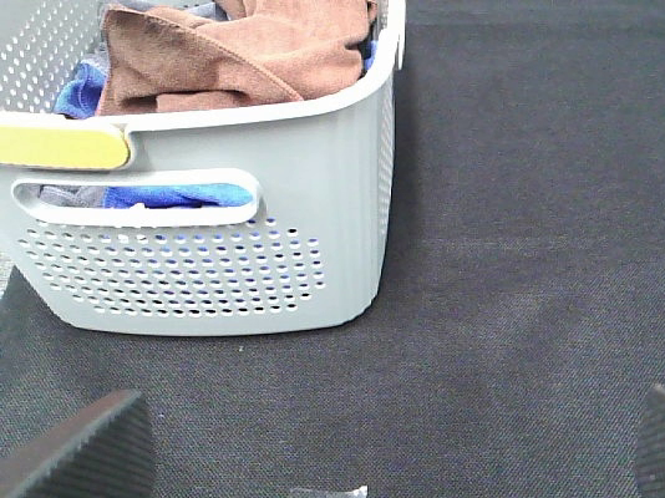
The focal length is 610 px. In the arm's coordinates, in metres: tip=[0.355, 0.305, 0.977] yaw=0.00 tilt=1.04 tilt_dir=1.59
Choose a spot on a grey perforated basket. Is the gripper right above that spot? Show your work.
Grey perforated basket: at (250, 138)
Going straight down, the gripper lands: below the picture
Error right in the picture ~ -0.066 m
Error up in the picture ~ 0.171 m
Picture right, in the arm's axes = (cos(yaw), sin(yaw)) = (cos(0.00), sin(0.00)) = (1.000, 0.000)
Picture up, in the arm's axes = (-sin(yaw), cos(yaw)) = (0.000, 1.000)
Move = error right * picture right + error up * picture up = -0.066 * (1.000, 0.000) + 0.171 * (0.000, 1.000) = (-0.066, 0.171) m
Target = tip + move = (0.355, 0.305) + (-0.066, 0.171) = (0.289, 0.476) m
Length of the move = sqrt((-0.066)**2 + 0.171**2) = 0.183 m
Lined up (within 0.02 m)? 0.183 >= 0.02, so no
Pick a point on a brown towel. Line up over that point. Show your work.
Brown towel: at (238, 56)
Going straight down, the gripper lands: below the picture
Error right in the picture ~ -0.110 m
Error up in the picture ~ 0.334 m
Picture right, in the arm's axes = (cos(yaw), sin(yaw)) = (cos(0.00), sin(0.00)) = (1.000, 0.000)
Picture up, in the arm's axes = (-sin(yaw), cos(yaw)) = (0.000, 1.000)
Move = error right * picture right + error up * picture up = -0.110 * (1.000, 0.000) + 0.334 * (0.000, 1.000) = (-0.110, 0.334) m
Target = tip + move = (0.355, 0.305) + (-0.110, 0.334) = (0.245, 0.639) m
Length of the move = sqrt((-0.110)**2 + 0.334**2) = 0.352 m
Lined up before the move (within 0.02 m)? 0.352 >= 0.02, so no
